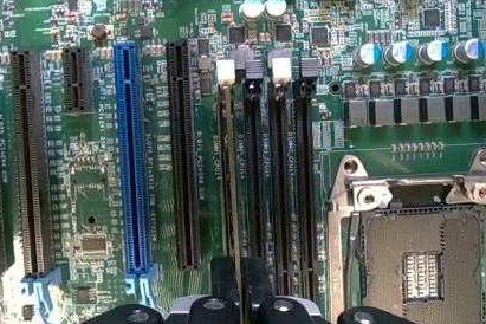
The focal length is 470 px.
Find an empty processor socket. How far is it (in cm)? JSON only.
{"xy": [427, 261], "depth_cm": 19.2}
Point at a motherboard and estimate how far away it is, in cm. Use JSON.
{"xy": [96, 206], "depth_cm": 19.4}
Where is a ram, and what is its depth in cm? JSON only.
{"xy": [232, 170], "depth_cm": 18.8}
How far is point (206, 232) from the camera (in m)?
0.193
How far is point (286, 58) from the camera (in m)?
0.173
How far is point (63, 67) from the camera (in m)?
0.188
